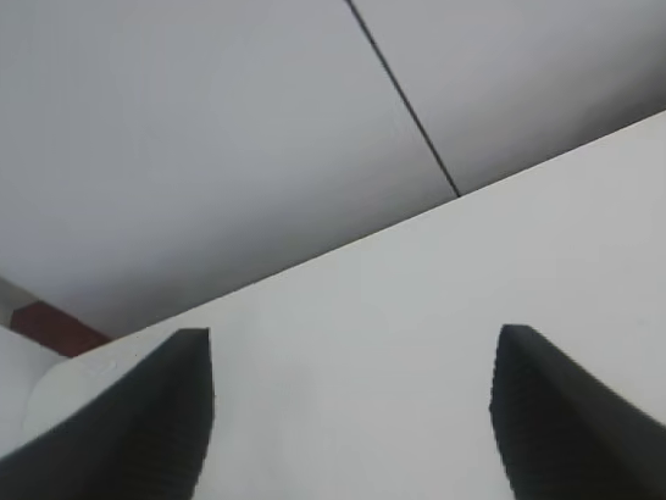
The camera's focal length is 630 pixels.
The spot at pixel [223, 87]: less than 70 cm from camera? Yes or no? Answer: yes
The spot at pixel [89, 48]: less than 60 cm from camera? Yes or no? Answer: yes
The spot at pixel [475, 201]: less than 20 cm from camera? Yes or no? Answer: no
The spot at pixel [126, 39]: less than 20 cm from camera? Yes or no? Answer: no
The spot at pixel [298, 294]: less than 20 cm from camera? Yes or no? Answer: no
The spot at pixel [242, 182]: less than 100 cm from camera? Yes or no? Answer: yes
